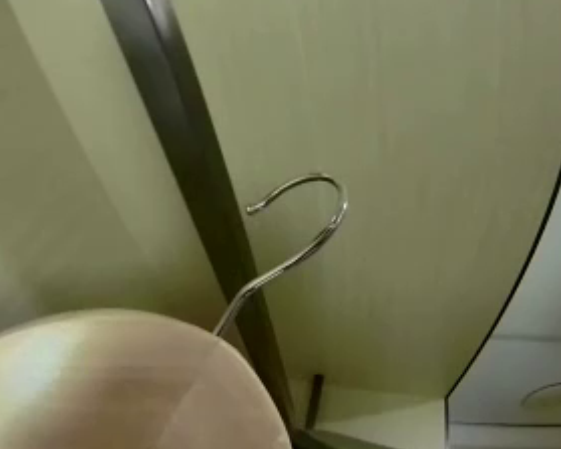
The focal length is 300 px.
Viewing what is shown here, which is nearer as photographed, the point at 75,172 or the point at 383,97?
the point at 383,97

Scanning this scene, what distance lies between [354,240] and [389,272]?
0.231ft

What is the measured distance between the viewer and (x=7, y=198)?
10.01 inches

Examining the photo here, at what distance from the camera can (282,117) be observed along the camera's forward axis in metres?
0.308

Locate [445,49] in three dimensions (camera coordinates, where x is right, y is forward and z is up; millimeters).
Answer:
(142, 245, 150)

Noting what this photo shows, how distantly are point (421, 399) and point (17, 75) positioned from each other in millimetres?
875

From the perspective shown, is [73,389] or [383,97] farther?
[383,97]

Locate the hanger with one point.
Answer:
(81,385)

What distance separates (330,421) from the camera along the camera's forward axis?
56.0 centimetres

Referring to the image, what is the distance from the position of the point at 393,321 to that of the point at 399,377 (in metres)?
0.187

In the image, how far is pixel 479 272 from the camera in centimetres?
37.2

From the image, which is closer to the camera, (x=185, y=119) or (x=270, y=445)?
(x=270, y=445)

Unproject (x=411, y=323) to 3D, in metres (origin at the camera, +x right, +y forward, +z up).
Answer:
(0.208, 0.452, -0.145)

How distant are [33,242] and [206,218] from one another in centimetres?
28.5

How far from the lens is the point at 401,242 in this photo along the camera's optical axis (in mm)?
371

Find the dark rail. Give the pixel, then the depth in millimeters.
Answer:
(163, 83), 108 millimeters

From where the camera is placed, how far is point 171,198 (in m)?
0.389

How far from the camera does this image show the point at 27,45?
0.269m

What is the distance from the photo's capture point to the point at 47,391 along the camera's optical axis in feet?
0.160
